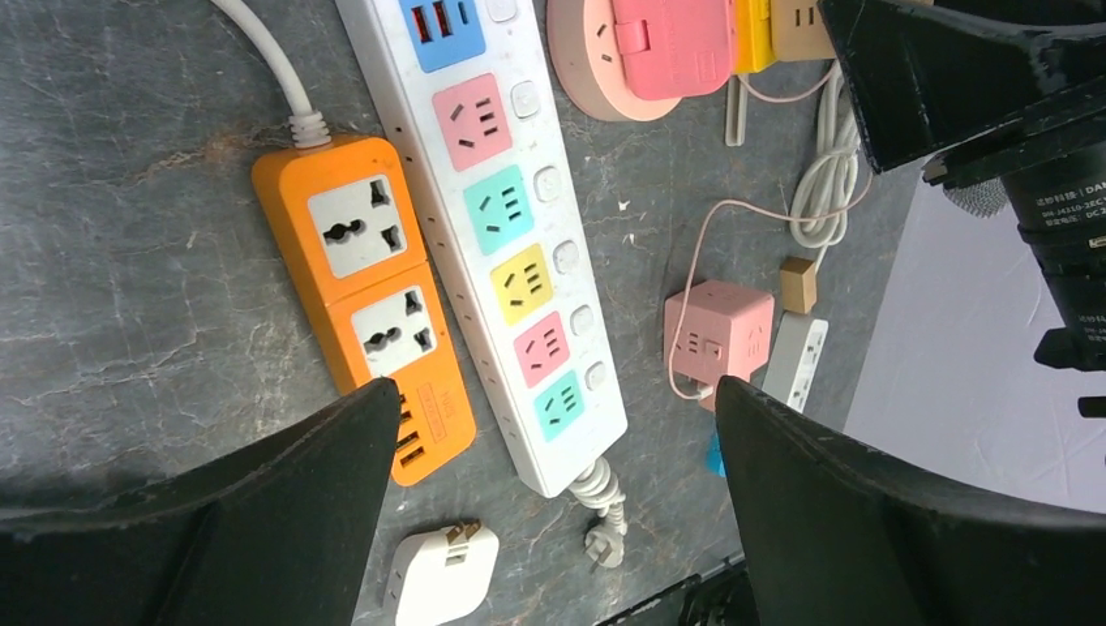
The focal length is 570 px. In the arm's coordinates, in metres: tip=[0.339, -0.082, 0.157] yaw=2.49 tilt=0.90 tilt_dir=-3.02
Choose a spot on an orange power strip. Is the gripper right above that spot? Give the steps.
Orange power strip: pixel (373, 300)
Going straight down, the gripper lands at: (365, 297)
Error right in the image ≈ 0.003 m
Error up in the image ≈ -0.003 m
Image right, in the arm's axes = (cos(yaw), sin(yaw)) = (cos(2.49), sin(2.49)) = (-0.795, 0.606)
Image up, in the arm's axes = (-sin(yaw), cos(yaw)) = (-0.606, -0.795)
Move = error right × image right + error up × image up = 0.003 × (-0.795, 0.606) + (-0.003) × (-0.606, -0.795) = (-0.001, 0.004) m
New position = tip + move = (0.339, -0.082) + (-0.001, 0.004) = (0.338, -0.078) m
Length of the move = √((-0.001)² + 0.004²) = 0.004 m
Lined up (within 0.02 m)? 0.004 < 0.02, so yes
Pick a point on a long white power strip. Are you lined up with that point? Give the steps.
Long white power strip: pixel (504, 221)
Going straight down, the gripper lands at: (365, 297)
Error right in the image ≈ 0.072 m
Error up in the image ≈ 0.025 m
Image right, in the arm's axes = (cos(yaw), sin(yaw)) = (cos(2.49), sin(2.49)) = (-0.795, 0.606)
Image up, in the arm's axes = (-sin(yaw), cos(yaw)) = (-0.606, -0.795)
Move = error right × image right + error up × image up = 0.072 × (-0.795, 0.606) + 0.025 × (-0.606, -0.795) = (-0.072, 0.024) m
New position = tip + move = (0.339, -0.082) + (-0.072, 0.024) = (0.267, -0.058) m
Length of the move = √((-0.072)² + 0.024²) = 0.076 m
Lined up (within 0.02 m)? 0.076 ≥ 0.02, so no
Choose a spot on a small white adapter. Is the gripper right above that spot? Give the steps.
Small white adapter: pixel (438, 574)
Going straight down, the gripper lands at: (365, 297)
Error right in the image ≈ 0.033 m
Error up in the image ≈ -0.176 m
Image right, in the arm's axes = (cos(yaw), sin(yaw)) = (cos(2.49), sin(2.49)) = (-0.795, 0.606)
Image up, in the arm's axes = (-sin(yaw), cos(yaw)) = (-0.606, -0.795)
Move = error right × image right + error up × image up = 0.033 × (-0.795, 0.606) + (-0.176) × (-0.606, -0.795) = (0.080, 0.160) m
New position = tip + move = (0.339, -0.082) + (0.080, 0.160) = (0.419, 0.078) m
Length of the move = √(0.080² + 0.160²) = 0.179 m
Lined up (within 0.02 m)? 0.179 ≥ 0.02, so no
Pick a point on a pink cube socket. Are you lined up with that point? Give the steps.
Pink cube socket: pixel (717, 331)
Going straight down, the gripper lands at: (365, 297)
Error right in the image ≈ 0.247 m
Error up in the image ≈ -0.070 m
Image right, in the arm's axes = (cos(yaw), sin(yaw)) = (cos(2.49), sin(2.49)) = (-0.795, 0.606)
Image up, in the arm's axes = (-sin(yaw), cos(yaw)) = (-0.606, -0.795)
Move = error right × image right + error up × image up = 0.247 × (-0.795, 0.606) + (-0.070) × (-0.606, -0.795) = (-0.154, 0.205) m
New position = tip + move = (0.339, -0.082) + (-0.154, 0.205) = (0.185, 0.123) m
Length of the move = √((-0.154)² + 0.205²) = 0.256 m
Lined up (within 0.02 m)? 0.256 ≥ 0.02, so no
